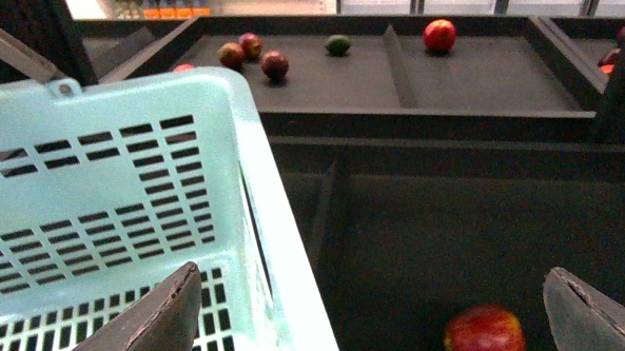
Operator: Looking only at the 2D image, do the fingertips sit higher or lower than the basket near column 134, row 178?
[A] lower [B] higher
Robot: A
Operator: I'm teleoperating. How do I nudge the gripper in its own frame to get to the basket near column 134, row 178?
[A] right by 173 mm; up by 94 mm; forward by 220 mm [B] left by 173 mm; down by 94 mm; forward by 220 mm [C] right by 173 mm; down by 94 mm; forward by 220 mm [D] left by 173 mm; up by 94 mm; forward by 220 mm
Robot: B
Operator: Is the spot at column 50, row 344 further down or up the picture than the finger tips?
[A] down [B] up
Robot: A
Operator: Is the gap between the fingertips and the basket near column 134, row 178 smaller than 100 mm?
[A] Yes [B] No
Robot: B
